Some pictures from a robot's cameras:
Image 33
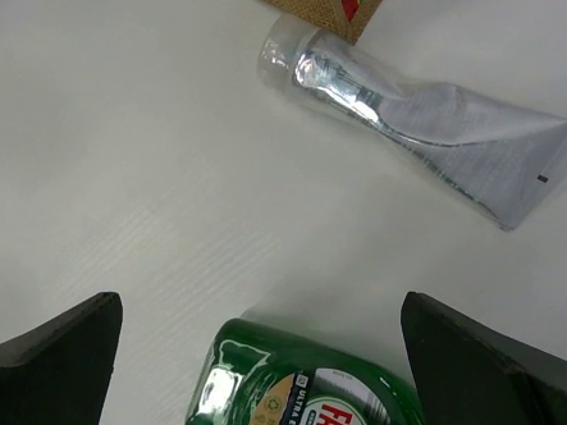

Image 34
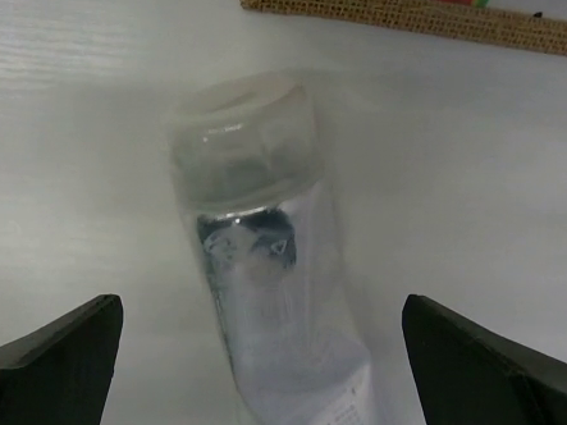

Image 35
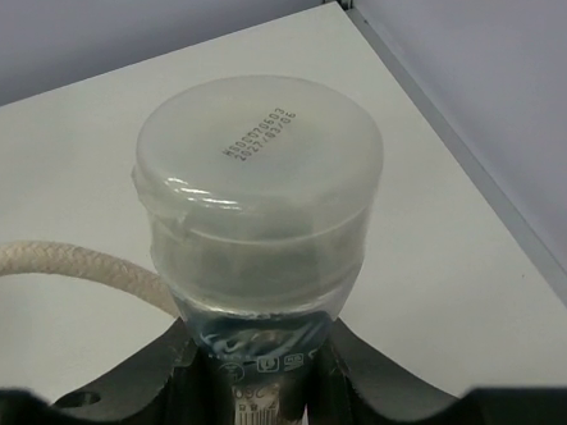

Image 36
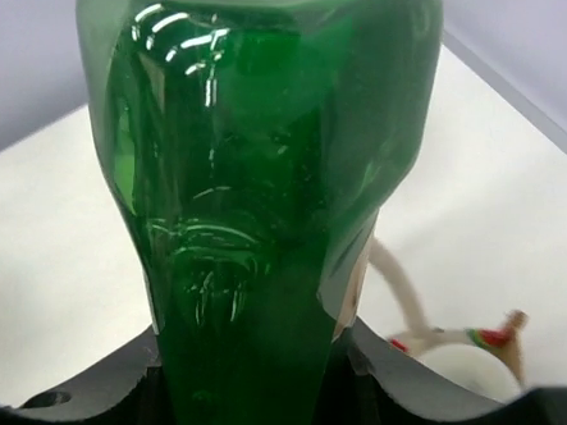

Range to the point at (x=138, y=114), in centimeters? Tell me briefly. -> Looks like 6.8 centimetres.
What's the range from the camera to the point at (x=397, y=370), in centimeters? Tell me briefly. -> Its depth is about 8.7 centimetres.
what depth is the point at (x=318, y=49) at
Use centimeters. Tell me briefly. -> The depth is 6.5 centimetres.
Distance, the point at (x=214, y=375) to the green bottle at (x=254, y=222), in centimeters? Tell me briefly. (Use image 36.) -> About 2.7 centimetres apart.
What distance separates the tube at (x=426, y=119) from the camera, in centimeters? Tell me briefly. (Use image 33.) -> Roughly 30.7 centimetres.
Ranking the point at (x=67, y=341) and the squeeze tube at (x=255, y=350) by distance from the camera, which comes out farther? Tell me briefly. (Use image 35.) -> the point at (x=67, y=341)
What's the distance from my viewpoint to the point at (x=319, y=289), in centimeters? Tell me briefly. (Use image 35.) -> 9.1 centimetres or so.
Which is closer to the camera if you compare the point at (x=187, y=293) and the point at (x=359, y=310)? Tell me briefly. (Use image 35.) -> That would be the point at (x=187, y=293).
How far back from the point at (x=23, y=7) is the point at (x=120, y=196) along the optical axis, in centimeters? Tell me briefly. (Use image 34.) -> About 2.7 centimetres.
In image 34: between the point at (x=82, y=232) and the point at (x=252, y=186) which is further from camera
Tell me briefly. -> That would be the point at (x=82, y=232).
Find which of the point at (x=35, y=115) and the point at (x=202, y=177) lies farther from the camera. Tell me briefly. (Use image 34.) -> The point at (x=35, y=115) lies farther out.
